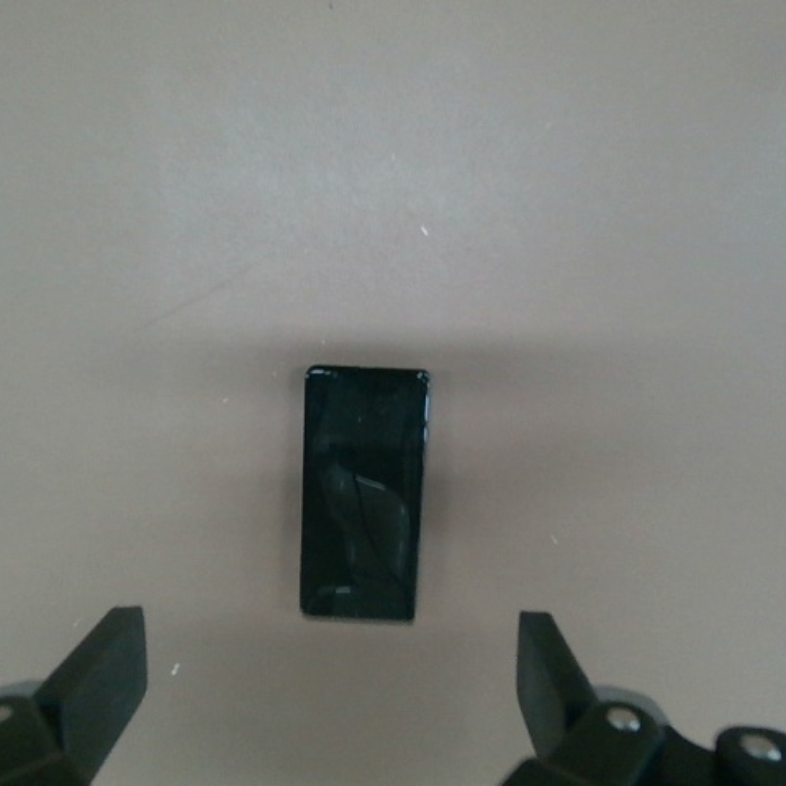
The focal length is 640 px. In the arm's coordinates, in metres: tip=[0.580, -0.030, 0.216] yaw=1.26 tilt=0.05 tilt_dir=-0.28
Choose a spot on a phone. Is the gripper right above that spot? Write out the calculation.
Phone: at (365, 413)
Going straight down, the gripper lands at: (356, 440)
Error right in the image ≈ 0.006 m
Error up in the image ≈ 0.015 m
Image right, in the arm's axes = (cos(yaw), sin(yaw)) = (cos(1.26), sin(1.26)) = (0.306, 0.952)
Image up, in the arm's axes = (-sin(yaw), cos(yaw)) = (-0.952, 0.306)
Move = error right × image right + error up × image up = 0.006 × (0.306, 0.952) + 0.015 × (-0.952, 0.306) = (-0.012, 0.010) m
Target = tip + move = (0.580, -0.030) + (-0.012, 0.010) = (0.568, -0.020) m
Length of the move = √((-0.012)² + 0.010²) = 0.016 m
Lined up (within 0.02 m)? 0.016 < 0.02, so yes
